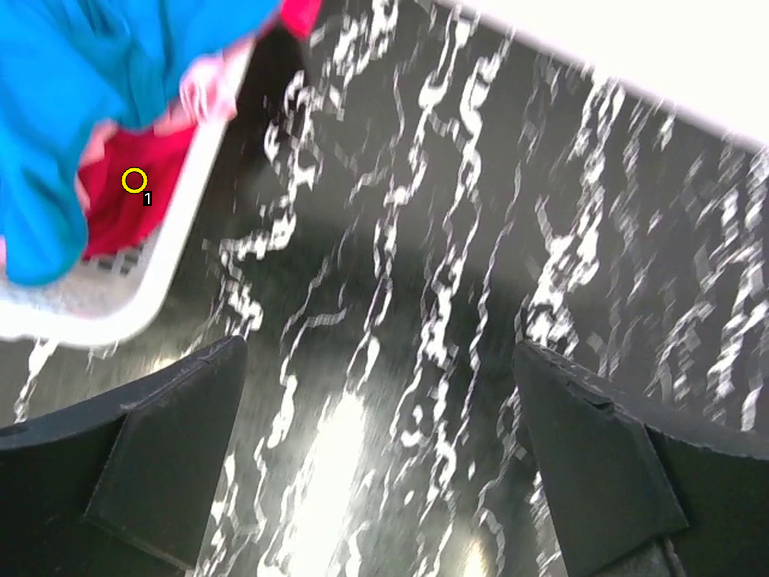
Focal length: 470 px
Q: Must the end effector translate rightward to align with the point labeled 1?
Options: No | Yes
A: No
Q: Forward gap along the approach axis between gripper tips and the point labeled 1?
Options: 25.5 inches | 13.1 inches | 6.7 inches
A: 6.7 inches
